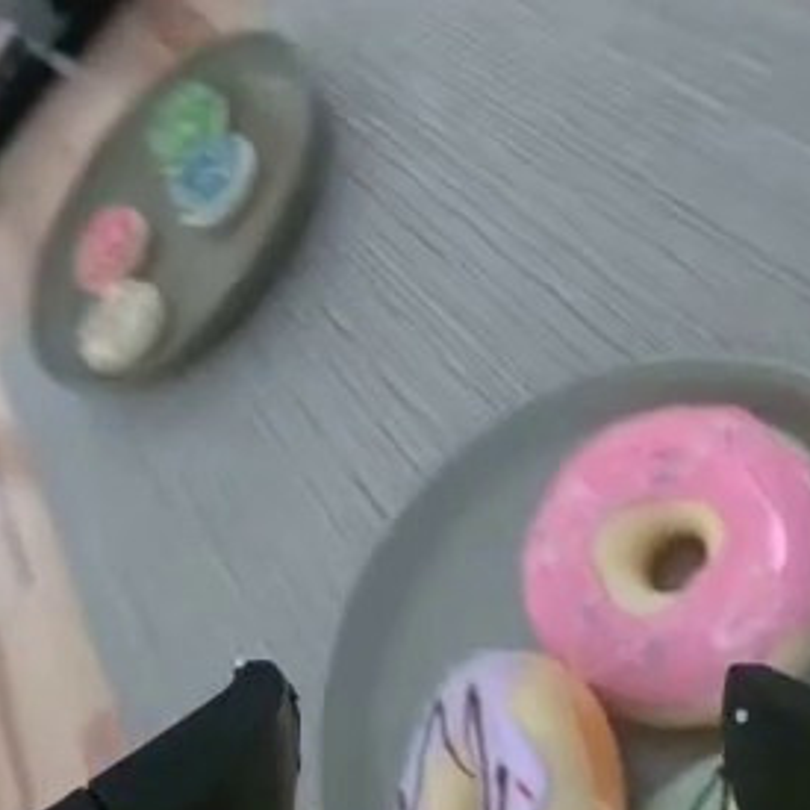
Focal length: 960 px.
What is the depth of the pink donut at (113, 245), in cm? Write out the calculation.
Physical size ≈ 4.6 cm
Edge pixels: (91, 289), (131, 210)
Size in the image = √((131 - 91)² + (289 - 210)²) = 89 px
Depth = focal length × physical size / size in the image = 960 × 4.6 / 89 = 49.6 cm
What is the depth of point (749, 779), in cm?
9.8
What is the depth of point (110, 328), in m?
0.461
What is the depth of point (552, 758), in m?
0.212
